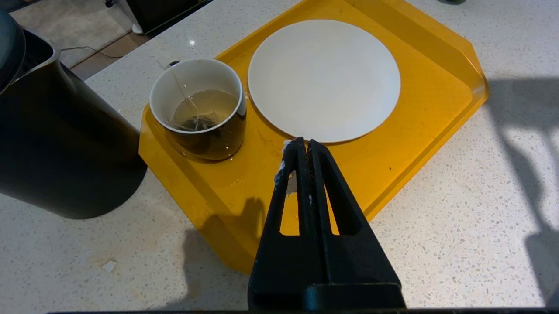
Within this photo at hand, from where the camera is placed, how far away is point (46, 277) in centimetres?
29.1

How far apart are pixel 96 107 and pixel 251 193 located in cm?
17.7

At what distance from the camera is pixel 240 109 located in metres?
0.28

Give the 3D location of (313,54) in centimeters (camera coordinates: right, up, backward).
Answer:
(4.9, 15.1, -40.9)

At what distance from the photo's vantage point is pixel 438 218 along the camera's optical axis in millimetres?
317

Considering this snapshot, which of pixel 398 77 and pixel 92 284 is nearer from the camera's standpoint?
pixel 92 284

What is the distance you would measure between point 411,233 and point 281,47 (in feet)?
0.98

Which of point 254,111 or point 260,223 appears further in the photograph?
point 254,111

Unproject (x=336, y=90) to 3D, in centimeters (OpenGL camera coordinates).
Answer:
(7.6, 9.3, -38.3)

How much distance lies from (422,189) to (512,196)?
105 millimetres

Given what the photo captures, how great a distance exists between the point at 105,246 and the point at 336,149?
28.1 cm

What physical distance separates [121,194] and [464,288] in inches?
14.80

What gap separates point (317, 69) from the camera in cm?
39.8

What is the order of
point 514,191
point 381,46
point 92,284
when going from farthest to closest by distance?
point 381,46
point 514,191
point 92,284

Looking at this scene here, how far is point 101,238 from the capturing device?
30.7 cm

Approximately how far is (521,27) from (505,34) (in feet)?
0.10

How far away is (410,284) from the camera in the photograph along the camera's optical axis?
28.8cm

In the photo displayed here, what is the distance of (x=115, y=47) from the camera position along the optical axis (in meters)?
1.47

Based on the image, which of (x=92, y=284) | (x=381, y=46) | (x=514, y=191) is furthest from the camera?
(x=381, y=46)

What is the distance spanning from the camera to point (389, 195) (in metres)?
0.32

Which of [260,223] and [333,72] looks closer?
[260,223]

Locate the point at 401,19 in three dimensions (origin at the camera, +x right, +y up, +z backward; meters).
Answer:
(0.178, 0.205, -0.416)

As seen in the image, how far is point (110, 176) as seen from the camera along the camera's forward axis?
290mm
